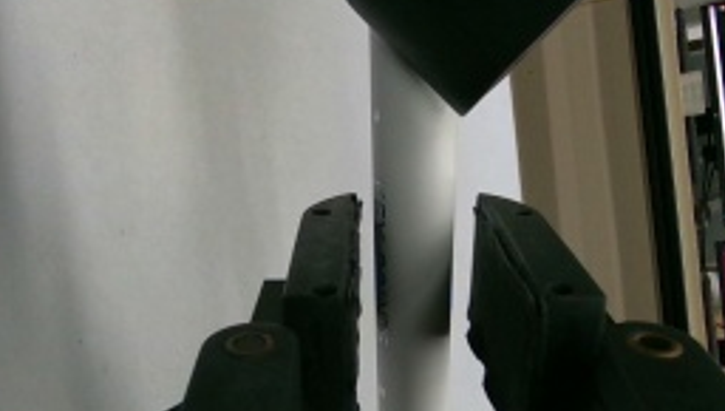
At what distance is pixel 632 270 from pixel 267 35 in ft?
4.554

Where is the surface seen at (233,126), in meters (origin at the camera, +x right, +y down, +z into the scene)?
(-0.038, -0.023, 0.182)

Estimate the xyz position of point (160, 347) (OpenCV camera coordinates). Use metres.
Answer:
(-0.049, 0.034, 0.149)

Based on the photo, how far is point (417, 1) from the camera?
0.059 metres

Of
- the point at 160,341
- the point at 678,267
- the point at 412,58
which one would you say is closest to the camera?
the point at 412,58

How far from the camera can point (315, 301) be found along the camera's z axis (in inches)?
2.84

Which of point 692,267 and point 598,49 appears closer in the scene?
point 692,267

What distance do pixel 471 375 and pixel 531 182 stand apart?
1.236m

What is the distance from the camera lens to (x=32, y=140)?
12.5 centimetres

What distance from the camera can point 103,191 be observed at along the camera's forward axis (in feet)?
0.456

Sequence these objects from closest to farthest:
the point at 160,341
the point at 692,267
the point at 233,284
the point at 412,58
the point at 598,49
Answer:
the point at 412,58, the point at 160,341, the point at 233,284, the point at 692,267, the point at 598,49

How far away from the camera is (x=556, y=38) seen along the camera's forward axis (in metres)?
1.464

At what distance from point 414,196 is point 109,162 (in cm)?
8.9

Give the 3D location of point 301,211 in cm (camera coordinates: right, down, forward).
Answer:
(-2.1, 0.2, 20.9)

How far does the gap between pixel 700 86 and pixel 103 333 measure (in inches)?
70.59

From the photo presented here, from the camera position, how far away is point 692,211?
4.177ft

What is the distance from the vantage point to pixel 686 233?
1165 millimetres

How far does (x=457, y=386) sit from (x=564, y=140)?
4.112 ft

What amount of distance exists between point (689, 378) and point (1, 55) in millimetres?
129

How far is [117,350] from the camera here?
0.139 metres

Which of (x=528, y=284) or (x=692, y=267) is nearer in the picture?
(x=528, y=284)

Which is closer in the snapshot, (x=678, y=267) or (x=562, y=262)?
(x=562, y=262)

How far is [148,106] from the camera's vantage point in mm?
153
